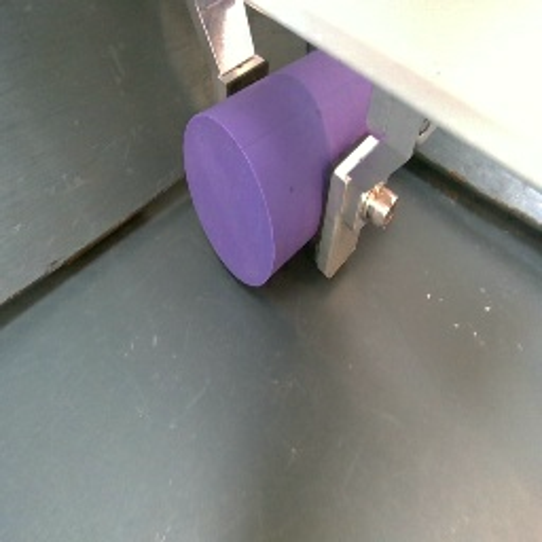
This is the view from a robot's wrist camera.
Measured from the camera, is the spot at (217, 68) farther than the spot at (373, 449)? Yes or no? Yes.
What distance is there between the spot at (322, 458) and the spot at (301, 261)? 6.4 centimetres.
Determine whether the spot at (301, 261) or the spot at (528, 471) is closer to the camera. The spot at (528, 471).
How far does the camera sit from the spot at (20, 301)? 13.1 centimetres.
